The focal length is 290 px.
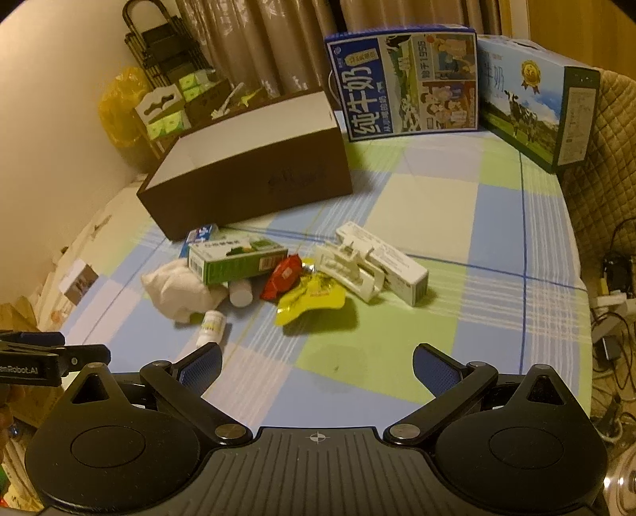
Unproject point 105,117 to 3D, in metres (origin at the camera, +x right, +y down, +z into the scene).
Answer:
(-1.216, -0.901, 1.196)

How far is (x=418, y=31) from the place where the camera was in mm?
359

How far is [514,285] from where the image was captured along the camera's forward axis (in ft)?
0.931

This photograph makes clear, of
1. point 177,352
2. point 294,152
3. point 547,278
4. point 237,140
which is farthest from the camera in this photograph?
point 237,140

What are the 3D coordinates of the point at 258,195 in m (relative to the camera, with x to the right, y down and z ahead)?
(-0.090, -0.122, 0.438)

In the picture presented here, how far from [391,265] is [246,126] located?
1.542 ft

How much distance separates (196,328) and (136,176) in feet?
5.770

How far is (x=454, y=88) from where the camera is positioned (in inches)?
17.14

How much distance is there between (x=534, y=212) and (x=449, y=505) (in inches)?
17.25

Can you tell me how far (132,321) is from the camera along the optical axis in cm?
39.0

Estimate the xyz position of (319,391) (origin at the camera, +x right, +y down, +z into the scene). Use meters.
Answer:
(0.002, 0.112, 0.269)

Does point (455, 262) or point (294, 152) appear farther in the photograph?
point (294, 152)

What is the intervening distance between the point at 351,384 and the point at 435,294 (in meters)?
0.133

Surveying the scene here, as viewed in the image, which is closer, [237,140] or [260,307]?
[260,307]

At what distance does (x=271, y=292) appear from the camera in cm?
35.0

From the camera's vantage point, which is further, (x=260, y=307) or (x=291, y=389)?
(x=260, y=307)

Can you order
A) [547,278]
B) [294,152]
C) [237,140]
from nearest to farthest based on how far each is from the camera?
1. [547,278]
2. [294,152]
3. [237,140]

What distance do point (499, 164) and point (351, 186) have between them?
0.270 metres

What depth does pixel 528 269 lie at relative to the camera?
0.290 meters

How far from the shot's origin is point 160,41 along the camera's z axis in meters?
1.293

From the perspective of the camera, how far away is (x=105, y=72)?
3.688 ft

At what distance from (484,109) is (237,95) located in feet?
3.730

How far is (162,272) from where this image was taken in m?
0.323
